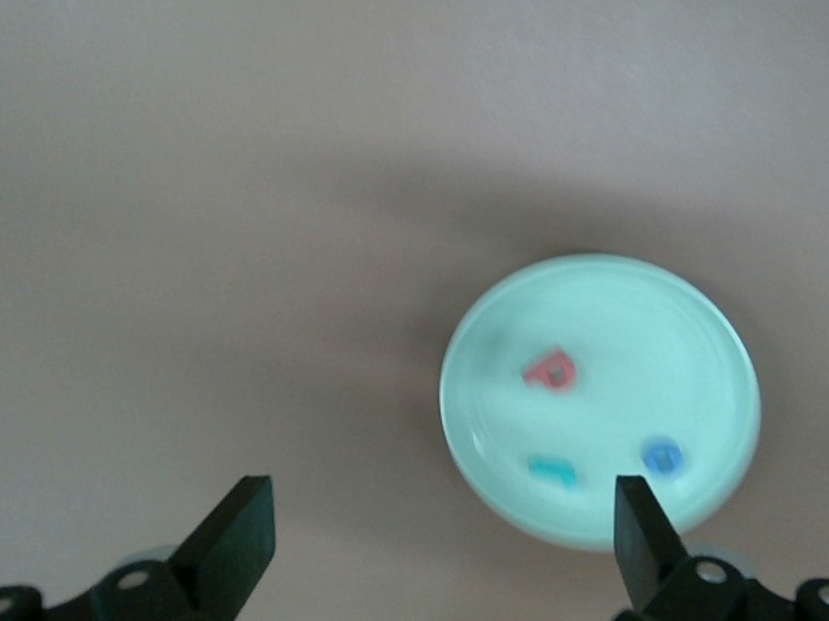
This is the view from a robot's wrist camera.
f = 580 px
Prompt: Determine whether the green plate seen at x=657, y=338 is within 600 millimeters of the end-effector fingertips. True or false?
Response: true

